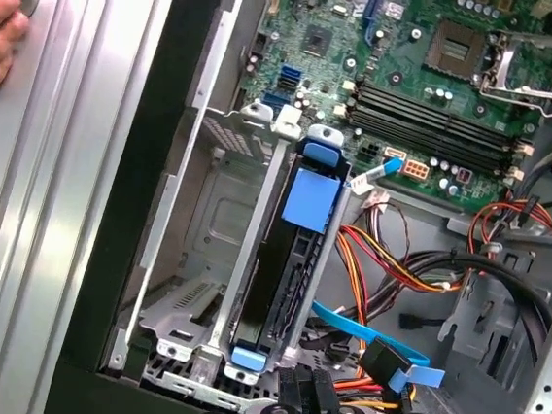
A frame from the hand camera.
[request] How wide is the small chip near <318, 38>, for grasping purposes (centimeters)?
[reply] Around 2.1 centimeters, I'd say.
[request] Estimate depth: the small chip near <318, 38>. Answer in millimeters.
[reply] That's 310 millimeters.
